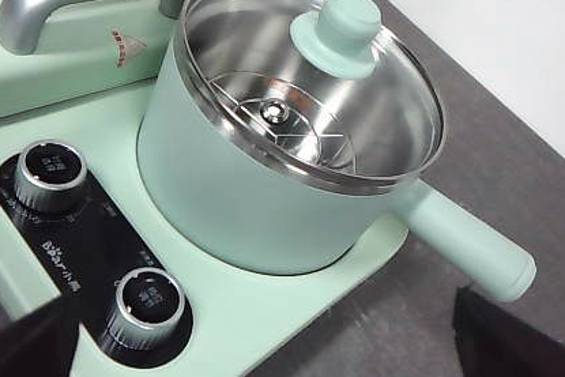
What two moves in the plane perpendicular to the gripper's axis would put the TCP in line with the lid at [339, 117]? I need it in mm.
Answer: 46 to the right; 41 down
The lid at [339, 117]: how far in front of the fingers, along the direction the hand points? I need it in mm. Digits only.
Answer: 267
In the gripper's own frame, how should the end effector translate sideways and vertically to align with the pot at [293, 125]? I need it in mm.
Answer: 16 to the right; 44 down
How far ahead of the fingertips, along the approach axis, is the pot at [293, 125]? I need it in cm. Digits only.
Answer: 26
